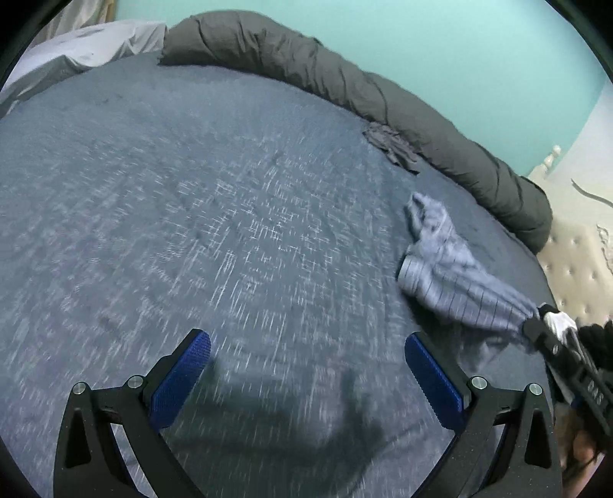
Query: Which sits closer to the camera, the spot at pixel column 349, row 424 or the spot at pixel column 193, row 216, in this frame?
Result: The nearer one is the spot at pixel column 349, row 424.
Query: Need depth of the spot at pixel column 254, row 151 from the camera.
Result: Somewhere near 11.1 inches.
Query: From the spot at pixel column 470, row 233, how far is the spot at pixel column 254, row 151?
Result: 20.0 inches or so.
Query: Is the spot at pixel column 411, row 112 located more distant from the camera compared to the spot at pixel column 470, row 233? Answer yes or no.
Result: yes
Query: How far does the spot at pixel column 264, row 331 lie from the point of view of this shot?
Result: Roughly 6.4 inches from the viewpoint.
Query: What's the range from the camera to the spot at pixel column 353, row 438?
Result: It's about 5.5 inches away.
